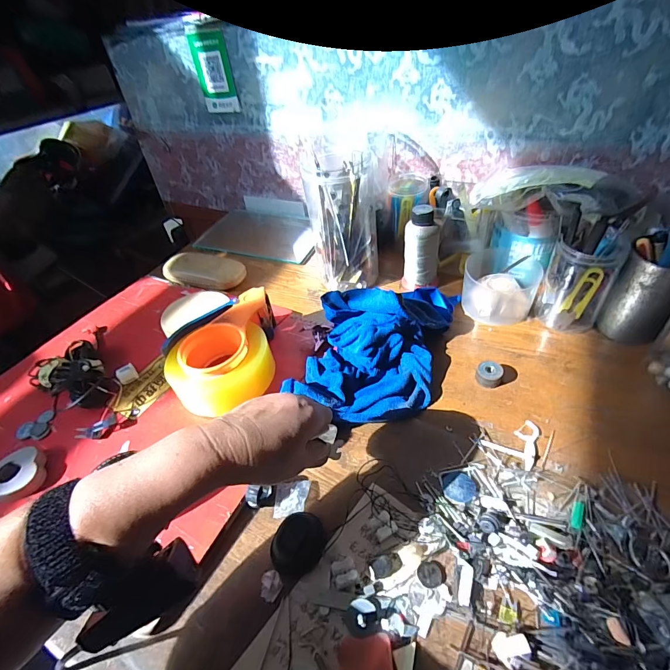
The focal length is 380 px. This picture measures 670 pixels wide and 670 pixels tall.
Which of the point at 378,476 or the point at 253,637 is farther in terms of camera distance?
the point at 378,476

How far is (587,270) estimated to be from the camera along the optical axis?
43.0 cm

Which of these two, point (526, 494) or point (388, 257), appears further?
point (388, 257)

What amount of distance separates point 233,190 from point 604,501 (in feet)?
2.694

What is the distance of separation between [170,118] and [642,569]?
0.996 metres

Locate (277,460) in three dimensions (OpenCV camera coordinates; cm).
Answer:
(-4.1, 8.8, 26.4)

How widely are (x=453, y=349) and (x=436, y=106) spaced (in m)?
0.362

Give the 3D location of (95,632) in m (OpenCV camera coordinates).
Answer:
(-0.146, 0.181, 0.229)

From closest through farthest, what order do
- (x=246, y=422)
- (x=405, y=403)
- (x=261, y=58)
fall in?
(x=246, y=422) < (x=405, y=403) < (x=261, y=58)

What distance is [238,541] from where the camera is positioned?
0.343m

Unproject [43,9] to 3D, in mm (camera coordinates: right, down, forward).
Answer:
(-834, -932, 1076)

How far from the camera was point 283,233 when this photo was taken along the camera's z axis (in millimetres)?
842

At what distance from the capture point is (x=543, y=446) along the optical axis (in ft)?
1.250

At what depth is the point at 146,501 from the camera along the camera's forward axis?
216 mm

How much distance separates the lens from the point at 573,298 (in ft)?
1.501

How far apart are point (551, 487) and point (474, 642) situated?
15.0 cm

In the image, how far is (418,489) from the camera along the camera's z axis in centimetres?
36.1

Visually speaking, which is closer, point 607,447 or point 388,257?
point 607,447

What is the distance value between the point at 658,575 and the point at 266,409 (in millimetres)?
323

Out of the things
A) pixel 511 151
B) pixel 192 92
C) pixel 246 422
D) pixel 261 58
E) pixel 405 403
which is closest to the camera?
pixel 246 422

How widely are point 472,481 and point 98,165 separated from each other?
5.143 ft

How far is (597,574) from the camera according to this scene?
0.290 m

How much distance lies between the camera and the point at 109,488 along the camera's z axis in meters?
0.215
